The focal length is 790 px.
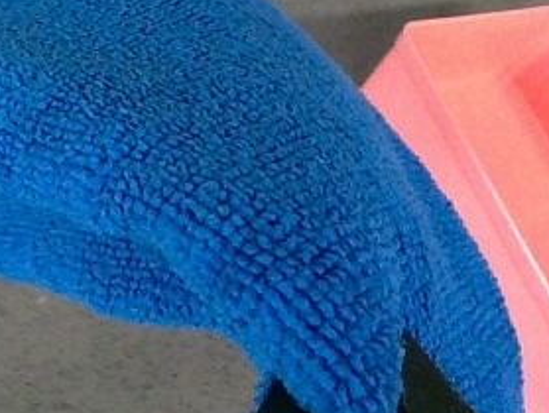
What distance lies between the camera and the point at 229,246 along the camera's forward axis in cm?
9.0

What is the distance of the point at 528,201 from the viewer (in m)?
0.663

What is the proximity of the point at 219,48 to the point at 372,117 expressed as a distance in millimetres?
28

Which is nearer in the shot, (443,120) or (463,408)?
(463,408)

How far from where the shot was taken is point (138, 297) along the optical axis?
0.456 ft

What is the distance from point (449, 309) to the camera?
0.121m

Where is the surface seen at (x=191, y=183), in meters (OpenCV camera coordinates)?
(-0.010, -0.003, 0.097)

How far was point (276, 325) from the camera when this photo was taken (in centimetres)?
8.3

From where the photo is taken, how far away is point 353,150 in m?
0.112

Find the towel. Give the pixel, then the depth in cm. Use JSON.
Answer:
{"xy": [152, 146], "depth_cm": 10.2}

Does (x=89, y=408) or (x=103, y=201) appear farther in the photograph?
(x=89, y=408)

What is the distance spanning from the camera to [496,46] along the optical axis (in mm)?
651

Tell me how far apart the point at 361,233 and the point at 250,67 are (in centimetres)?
3.9

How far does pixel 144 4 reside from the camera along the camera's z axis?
137 mm

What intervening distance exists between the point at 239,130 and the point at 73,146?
0.87 inches

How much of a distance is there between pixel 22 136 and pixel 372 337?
0.057m

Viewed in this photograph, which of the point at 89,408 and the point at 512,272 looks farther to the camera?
the point at 512,272

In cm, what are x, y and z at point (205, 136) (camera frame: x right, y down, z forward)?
(-0.9, -0.9, 10.4)
